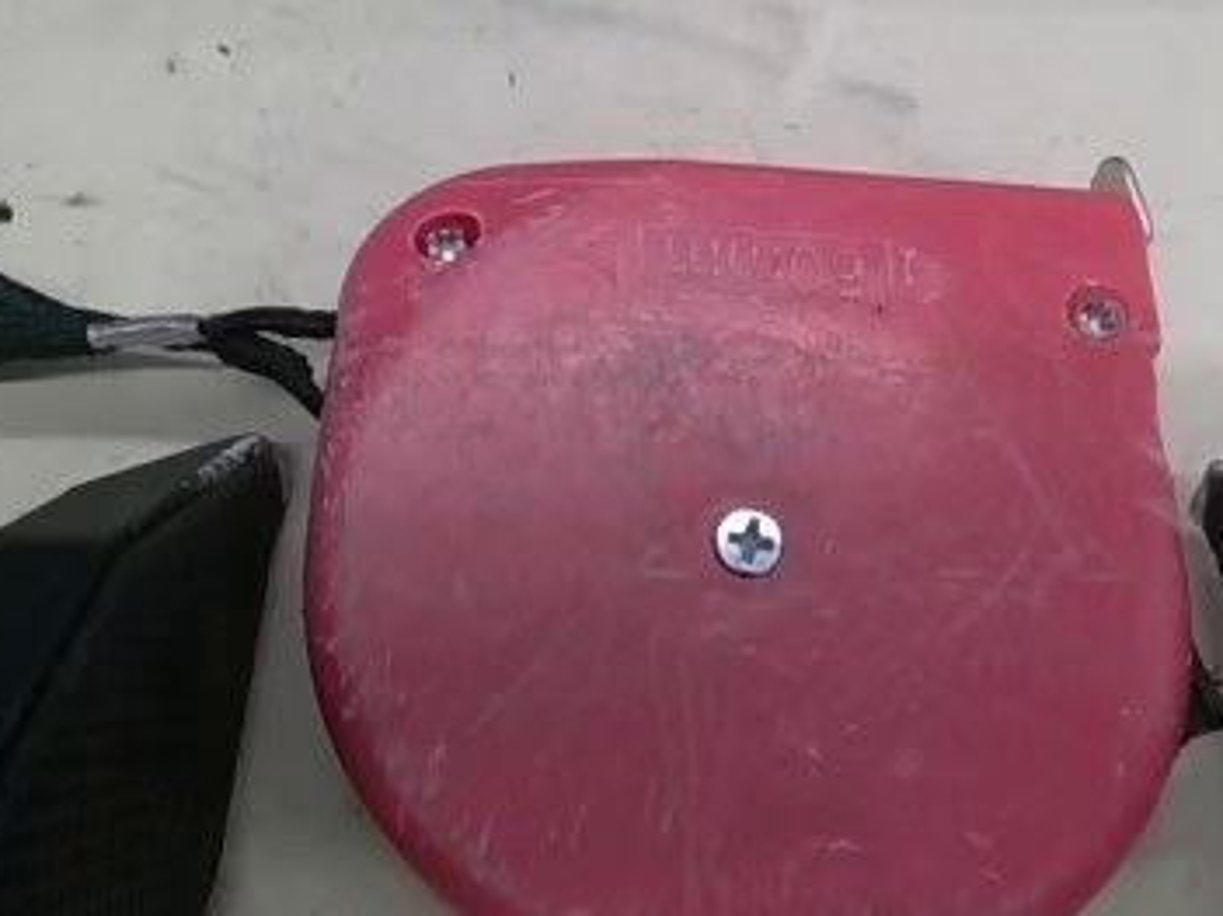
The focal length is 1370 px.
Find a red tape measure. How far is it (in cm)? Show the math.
Location: (750, 600)
Endpoints: (304, 586), (1186, 586)
Size in pixels = 1186 - 304 = 882 px
True size ≈ 5.4 cm
Depth = focal length × true size / size in pixels = 1370 × 5.4 / 882 = 8.4 cm
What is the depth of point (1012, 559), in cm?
8.4
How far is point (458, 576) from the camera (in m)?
0.08
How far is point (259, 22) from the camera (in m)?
0.12
